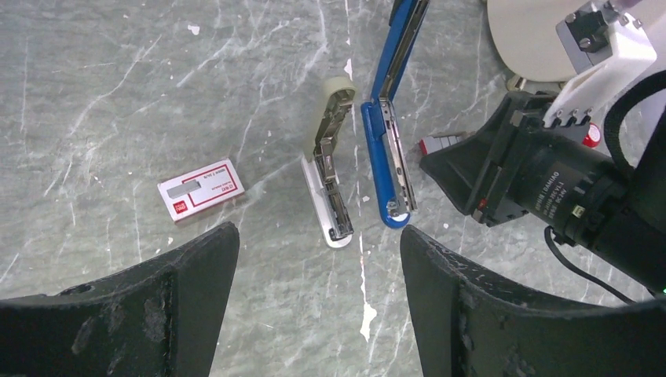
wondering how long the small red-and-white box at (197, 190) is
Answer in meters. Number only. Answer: 0.068
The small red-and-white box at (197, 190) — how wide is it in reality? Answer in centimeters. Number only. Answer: 3.6
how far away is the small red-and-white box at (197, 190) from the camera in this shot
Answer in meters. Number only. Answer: 0.311
